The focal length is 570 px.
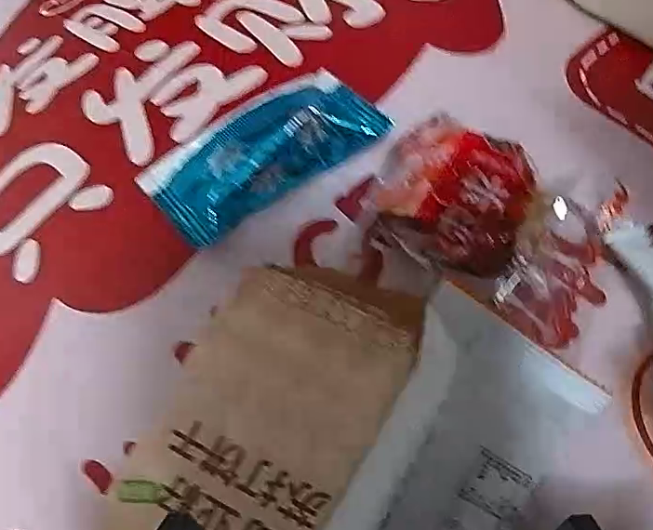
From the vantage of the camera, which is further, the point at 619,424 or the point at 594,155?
the point at 594,155

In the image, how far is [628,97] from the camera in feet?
0.678

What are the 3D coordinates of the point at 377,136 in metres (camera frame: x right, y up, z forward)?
(0.016, 0.043, 0.188)

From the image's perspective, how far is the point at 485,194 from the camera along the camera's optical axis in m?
0.152

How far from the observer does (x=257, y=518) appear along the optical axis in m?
0.129

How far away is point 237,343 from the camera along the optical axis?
15.3 centimetres

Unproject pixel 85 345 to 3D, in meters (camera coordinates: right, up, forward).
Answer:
(-0.081, -0.024, 0.178)

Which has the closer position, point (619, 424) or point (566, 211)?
point (619, 424)

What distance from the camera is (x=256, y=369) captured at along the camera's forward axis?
14.9 centimetres

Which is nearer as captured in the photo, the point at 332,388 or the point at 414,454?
the point at 414,454

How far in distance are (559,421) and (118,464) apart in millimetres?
126

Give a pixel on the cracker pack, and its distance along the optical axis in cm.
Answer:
(282,489), 13.2 cm

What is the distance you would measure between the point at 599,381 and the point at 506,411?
0.135ft

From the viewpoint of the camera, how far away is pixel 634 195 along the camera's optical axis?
18.0cm

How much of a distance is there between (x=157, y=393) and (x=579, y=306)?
0.130 meters

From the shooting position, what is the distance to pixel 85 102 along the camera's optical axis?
0.247m

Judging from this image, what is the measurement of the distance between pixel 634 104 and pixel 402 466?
177 mm

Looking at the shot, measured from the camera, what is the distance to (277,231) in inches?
7.46
